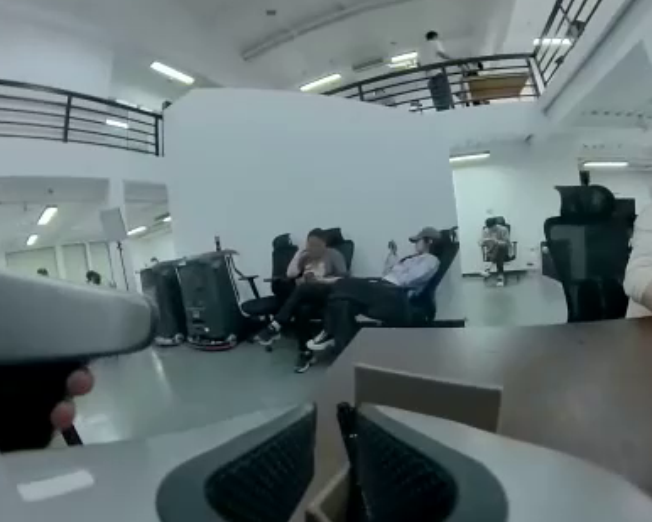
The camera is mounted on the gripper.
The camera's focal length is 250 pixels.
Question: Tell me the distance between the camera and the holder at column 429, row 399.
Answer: 12 centimetres.

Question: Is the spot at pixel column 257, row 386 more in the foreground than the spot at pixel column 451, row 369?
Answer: No.

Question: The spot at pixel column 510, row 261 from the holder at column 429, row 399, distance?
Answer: 455 centimetres.

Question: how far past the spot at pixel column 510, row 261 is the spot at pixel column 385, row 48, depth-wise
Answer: 149 centimetres.

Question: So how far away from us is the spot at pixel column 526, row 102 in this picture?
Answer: 279 centimetres.

